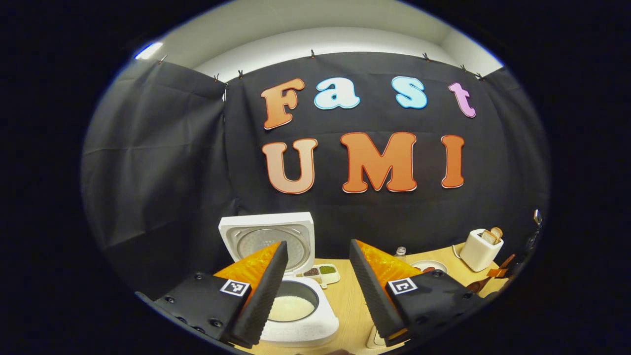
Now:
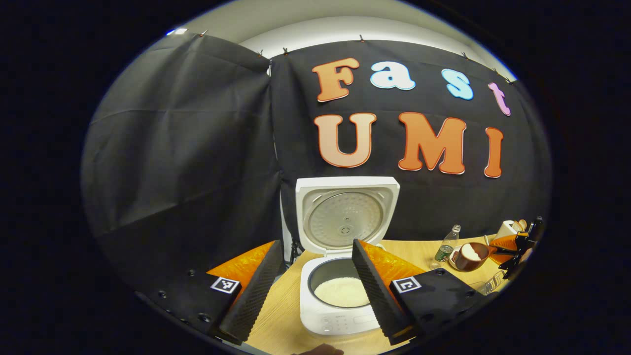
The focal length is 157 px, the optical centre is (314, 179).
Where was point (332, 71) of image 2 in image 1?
[278, 95]
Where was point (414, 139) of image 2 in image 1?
[357, 161]
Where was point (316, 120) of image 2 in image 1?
[264, 148]
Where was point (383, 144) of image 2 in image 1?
[326, 169]
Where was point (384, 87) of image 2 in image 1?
[327, 108]
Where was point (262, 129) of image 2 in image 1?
[216, 158]
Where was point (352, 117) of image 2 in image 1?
[295, 144]
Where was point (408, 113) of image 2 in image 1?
[351, 133]
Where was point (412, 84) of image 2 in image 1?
[356, 100]
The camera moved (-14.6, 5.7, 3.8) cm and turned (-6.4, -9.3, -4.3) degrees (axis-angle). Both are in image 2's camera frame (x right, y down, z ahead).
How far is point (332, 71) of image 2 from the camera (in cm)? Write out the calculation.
Match in image 1: (278, 95)
Lens distortion: too large to triangulate
Estimated depth ~ 72.8 cm
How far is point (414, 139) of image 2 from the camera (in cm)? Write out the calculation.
Match in image 1: (357, 161)
Lens distortion: too large to triangulate
Estimated depth ~ 59.4 cm
